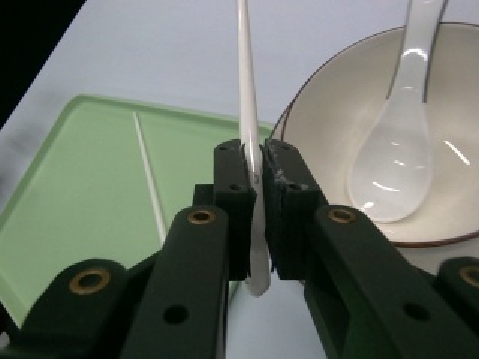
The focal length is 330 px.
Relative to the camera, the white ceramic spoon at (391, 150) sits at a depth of 180 millimetres.
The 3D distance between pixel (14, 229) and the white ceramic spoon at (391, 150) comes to 463 millimetres.
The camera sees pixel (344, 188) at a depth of 193 millimetres.
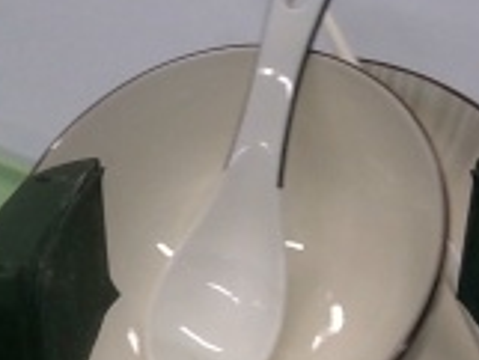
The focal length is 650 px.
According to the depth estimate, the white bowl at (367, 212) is 178 millimetres from the camera.
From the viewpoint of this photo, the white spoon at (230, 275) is 187 millimetres away.
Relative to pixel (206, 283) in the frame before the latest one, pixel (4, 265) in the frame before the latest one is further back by 350 millimetres.
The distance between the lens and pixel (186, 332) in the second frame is 188 millimetres.
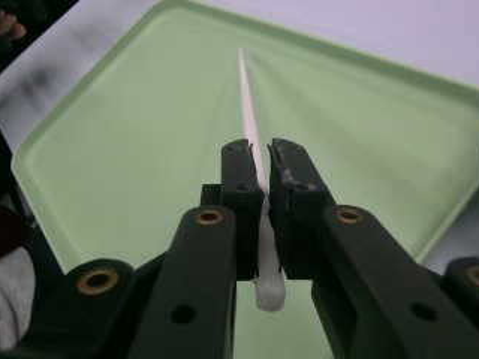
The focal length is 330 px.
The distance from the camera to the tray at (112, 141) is 316 millimetres.
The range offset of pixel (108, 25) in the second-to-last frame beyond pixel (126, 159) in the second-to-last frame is 134 millimetres.
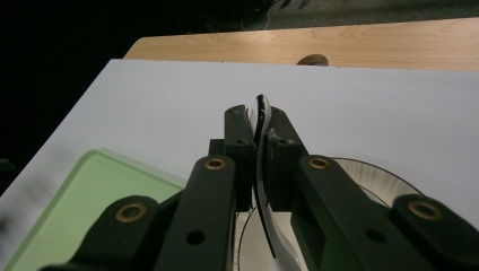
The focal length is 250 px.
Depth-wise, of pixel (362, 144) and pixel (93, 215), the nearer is pixel (362, 144).
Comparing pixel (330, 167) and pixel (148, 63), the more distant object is pixel (148, 63).
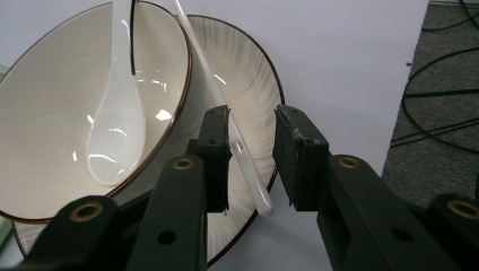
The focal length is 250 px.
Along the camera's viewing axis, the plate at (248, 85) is 162 millimetres out.
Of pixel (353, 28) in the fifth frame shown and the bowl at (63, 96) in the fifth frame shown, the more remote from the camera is pixel (353, 28) in the fifth frame shown.
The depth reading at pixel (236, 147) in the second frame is 184 millimetres.
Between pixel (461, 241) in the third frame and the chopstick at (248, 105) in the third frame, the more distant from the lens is the chopstick at (248, 105) in the third frame.
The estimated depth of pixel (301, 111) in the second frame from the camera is 183 millimetres.
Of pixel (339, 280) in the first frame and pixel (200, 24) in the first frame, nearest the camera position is pixel (339, 280) in the first frame.
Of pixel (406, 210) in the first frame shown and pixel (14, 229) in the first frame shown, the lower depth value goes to pixel (406, 210) in the first frame shown.
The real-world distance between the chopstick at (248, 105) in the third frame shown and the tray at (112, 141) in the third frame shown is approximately 143 millimetres.
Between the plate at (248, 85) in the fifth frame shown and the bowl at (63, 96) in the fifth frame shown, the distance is 115 millimetres.
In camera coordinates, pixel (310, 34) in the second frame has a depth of 175 millimetres.
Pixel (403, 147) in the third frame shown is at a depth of 195 millimetres.
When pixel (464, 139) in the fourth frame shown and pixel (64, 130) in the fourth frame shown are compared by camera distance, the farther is pixel (64, 130) in the fourth frame shown.
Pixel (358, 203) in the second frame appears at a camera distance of 182 millimetres.
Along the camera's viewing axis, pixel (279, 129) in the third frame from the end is 240 millimetres out.
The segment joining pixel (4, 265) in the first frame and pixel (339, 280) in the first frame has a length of 476 millimetres.
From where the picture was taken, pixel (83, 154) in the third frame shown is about 326 millimetres away.
